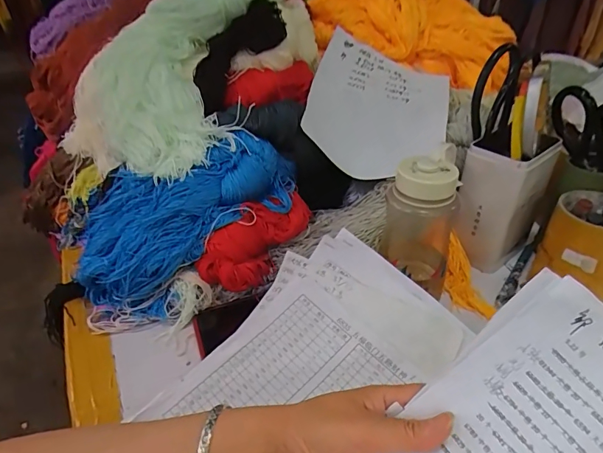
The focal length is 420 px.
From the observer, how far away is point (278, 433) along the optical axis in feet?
0.992

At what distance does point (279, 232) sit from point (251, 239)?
3.6 centimetres

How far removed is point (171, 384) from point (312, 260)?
0.197 metres

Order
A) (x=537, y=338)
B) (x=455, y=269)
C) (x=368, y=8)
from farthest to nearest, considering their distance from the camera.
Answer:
(x=368, y=8)
(x=455, y=269)
(x=537, y=338)

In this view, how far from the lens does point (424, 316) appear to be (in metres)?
0.433

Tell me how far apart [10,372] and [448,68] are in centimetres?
137.8

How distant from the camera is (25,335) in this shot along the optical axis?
50.99 inches

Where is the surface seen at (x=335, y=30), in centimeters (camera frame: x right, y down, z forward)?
(5.6, -32.5, 69.4)

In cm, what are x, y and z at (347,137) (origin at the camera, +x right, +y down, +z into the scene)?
(7.0, -13.4, 63.0)

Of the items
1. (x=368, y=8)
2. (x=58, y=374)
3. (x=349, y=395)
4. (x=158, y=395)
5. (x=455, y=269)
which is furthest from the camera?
(x=58, y=374)

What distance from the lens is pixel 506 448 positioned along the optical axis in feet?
0.911

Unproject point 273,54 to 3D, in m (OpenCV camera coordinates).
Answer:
(-0.040, -0.244, 0.593)

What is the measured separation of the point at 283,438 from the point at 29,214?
0.549 metres

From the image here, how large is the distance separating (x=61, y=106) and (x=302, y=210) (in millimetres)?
412

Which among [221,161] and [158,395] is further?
[221,161]

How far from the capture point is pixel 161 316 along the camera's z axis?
1.577 ft

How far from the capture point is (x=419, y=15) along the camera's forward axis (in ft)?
2.351

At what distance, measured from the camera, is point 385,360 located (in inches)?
16.59

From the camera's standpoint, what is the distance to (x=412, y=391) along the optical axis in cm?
31.4

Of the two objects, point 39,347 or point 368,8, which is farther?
point 39,347

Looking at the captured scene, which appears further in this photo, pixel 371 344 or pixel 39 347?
pixel 39 347

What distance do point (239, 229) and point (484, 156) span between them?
304 millimetres

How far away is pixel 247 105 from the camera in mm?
525
